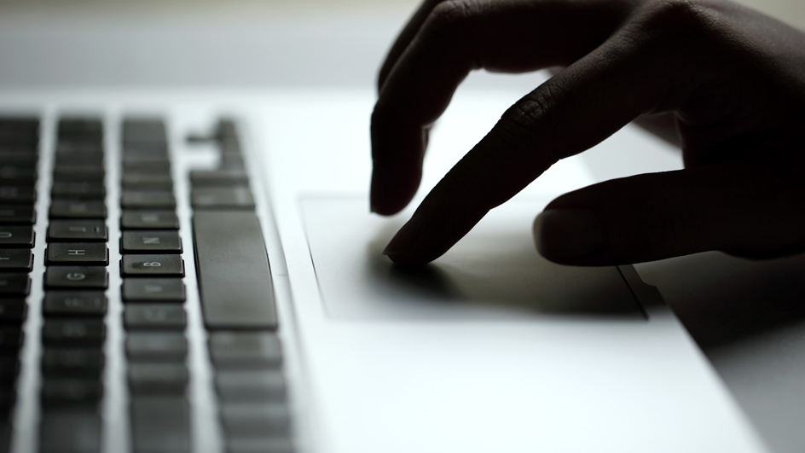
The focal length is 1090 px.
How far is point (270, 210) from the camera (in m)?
0.322
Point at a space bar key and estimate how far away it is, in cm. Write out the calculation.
Position in the image: (233, 271)
Opposite edges: (218, 211), (246, 328)
Span in the image = √((246 - 218)² + (328 - 211)²) = 120 px
Real span ≈ 3.1 cm
Distance = focal length × real span / span in the image = 1090 × 3.1 / 120 = 28.2 cm
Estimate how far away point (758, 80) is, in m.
0.316
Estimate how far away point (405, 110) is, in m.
0.338
